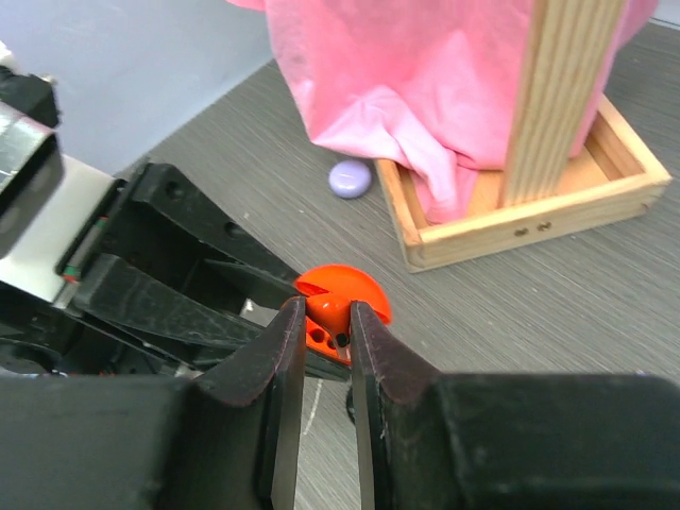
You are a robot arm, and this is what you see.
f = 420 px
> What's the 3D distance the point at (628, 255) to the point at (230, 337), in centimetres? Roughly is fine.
38 cm
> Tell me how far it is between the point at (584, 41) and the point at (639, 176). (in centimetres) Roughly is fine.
18 cm
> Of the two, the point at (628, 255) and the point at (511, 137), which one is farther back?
the point at (628, 255)
